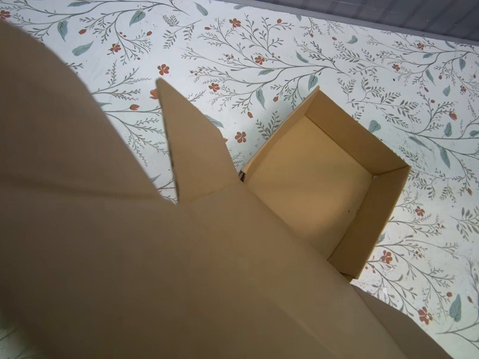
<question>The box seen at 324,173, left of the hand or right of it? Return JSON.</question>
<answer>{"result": "right"}</answer>
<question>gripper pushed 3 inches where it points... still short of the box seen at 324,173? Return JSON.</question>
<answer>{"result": true}</answer>
